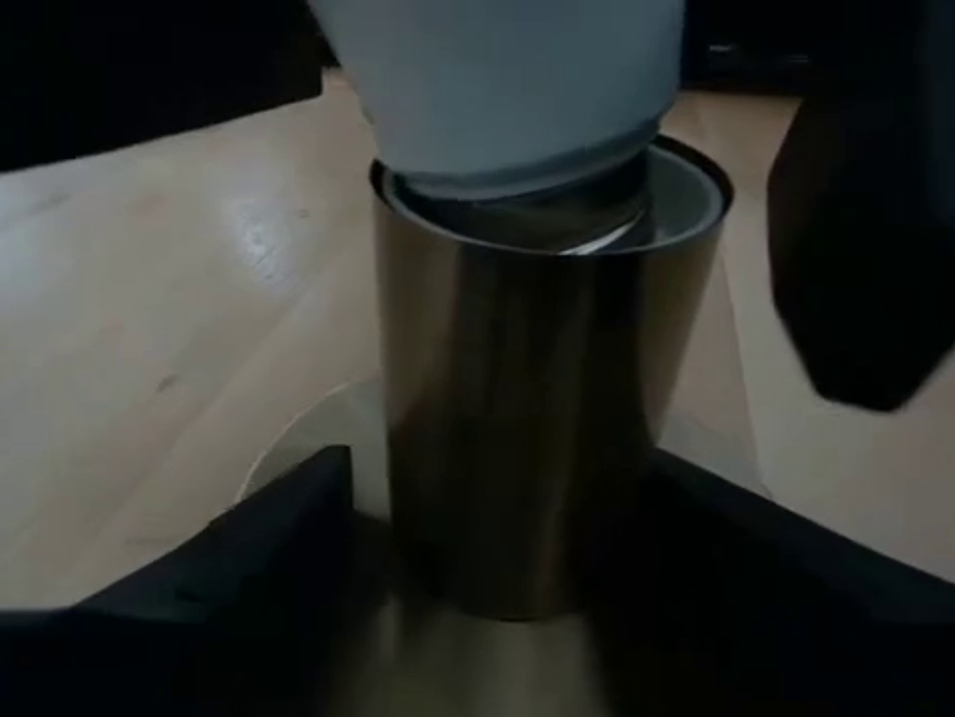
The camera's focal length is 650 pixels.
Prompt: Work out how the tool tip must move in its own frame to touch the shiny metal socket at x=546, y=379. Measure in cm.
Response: Right by 0.3 centimetres, up by 2.8 centimetres, back by 2.7 centimetres.

